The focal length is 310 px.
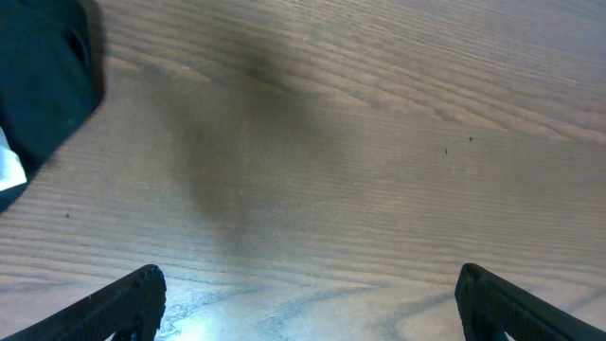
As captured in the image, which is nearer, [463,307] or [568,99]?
[463,307]

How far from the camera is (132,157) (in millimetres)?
258

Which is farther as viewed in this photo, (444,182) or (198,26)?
(444,182)

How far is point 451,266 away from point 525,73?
10.57 inches

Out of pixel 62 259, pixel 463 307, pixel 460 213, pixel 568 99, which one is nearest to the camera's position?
pixel 463 307

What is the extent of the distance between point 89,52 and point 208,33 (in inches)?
4.05

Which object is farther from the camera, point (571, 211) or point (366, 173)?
point (571, 211)

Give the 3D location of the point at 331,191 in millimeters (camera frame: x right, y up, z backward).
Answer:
(25, -20, -298)

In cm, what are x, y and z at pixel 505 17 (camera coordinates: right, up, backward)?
(26.0, 20.0, -39.7)

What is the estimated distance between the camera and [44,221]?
23.5cm

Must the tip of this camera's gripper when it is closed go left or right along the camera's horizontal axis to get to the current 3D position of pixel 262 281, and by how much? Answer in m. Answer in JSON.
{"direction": "left", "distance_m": 0.037}

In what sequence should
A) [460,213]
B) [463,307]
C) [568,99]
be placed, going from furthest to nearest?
[568,99] → [460,213] → [463,307]

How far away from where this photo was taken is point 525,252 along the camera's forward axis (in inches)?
13.56

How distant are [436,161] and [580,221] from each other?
212 mm

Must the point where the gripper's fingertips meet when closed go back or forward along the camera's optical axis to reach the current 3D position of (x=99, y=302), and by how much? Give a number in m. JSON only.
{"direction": "back", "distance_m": 0.026}

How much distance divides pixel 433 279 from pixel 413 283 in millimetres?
23

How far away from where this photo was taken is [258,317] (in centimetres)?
26.3

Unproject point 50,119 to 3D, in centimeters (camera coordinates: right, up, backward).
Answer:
(-18.9, 3.8, -22.6)

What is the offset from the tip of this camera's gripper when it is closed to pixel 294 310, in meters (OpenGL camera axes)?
(-0.009, -0.090, -0.177)

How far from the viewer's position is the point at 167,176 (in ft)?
0.862

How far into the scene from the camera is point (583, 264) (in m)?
0.363

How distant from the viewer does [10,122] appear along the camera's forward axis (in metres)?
0.212

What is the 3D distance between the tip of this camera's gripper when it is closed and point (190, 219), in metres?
0.194

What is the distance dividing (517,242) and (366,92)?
0.788 feet

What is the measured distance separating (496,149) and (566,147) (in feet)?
0.367

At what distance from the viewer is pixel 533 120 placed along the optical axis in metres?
0.380

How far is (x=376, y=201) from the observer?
309 millimetres
